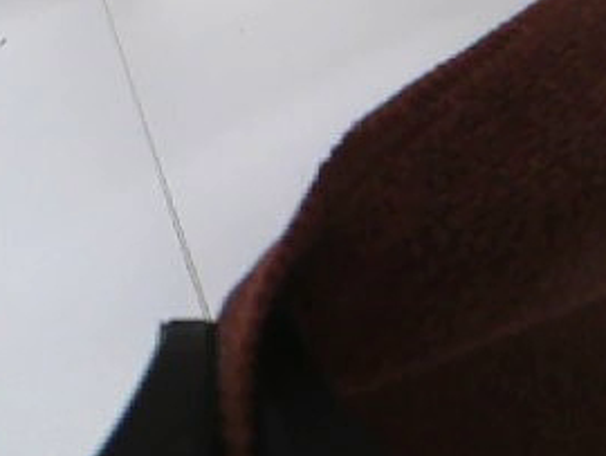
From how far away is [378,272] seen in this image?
122mm

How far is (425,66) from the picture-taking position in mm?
497

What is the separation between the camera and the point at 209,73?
578mm

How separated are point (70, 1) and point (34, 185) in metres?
0.117

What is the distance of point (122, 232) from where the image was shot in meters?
0.629

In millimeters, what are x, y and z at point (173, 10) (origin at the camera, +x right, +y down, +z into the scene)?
(-70, -118, 590)

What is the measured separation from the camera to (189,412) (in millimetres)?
97

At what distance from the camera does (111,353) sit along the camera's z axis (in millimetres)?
644

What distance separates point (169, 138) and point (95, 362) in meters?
0.147

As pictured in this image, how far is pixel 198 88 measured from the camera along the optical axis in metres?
0.584

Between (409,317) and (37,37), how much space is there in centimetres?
57.9

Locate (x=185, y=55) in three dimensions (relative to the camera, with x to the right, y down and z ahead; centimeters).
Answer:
(-6.3, -9.3, 58.7)

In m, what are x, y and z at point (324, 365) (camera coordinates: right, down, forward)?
(0.002, 0.015, 0.122)

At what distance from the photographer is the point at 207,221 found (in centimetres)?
58.9

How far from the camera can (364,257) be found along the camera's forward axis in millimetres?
121
